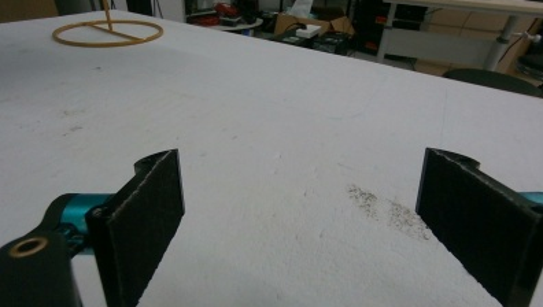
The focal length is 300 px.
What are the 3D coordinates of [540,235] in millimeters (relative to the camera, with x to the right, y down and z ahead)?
(57, 17, 63)

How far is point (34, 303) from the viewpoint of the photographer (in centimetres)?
4.2

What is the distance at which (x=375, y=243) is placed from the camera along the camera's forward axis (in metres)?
0.16

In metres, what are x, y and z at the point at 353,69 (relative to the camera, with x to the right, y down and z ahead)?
(0.108, -0.111, 0.394)

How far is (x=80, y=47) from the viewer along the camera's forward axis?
0.41 meters

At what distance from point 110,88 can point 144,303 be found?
0.25 meters

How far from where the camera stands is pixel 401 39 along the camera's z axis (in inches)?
67.25

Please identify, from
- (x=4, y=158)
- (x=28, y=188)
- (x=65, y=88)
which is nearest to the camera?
(x=28, y=188)

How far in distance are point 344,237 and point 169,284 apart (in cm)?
9.2

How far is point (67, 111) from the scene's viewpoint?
10.11 inches

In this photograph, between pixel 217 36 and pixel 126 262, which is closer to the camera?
pixel 126 262

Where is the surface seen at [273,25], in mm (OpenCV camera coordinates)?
(21, -1298, 3010)

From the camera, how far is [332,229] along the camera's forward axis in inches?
6.56

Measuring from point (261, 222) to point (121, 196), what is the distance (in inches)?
4.27

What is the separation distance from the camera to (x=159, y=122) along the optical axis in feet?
0.82

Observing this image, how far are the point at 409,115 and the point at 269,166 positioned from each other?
16.3 cm

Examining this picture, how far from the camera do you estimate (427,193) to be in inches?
4.11

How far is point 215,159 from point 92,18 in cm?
52.3

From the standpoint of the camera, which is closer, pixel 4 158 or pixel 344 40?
pixel 4 158

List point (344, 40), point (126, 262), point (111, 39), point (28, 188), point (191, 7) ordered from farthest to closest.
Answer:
point (191, 7)
point (344, 40)
point (111, 39)
point (28, 188)
point (126, 262)

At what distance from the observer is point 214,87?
32.0 centimetres

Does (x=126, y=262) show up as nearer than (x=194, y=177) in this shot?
Yes

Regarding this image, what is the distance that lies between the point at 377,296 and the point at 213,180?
11.5 centimetres
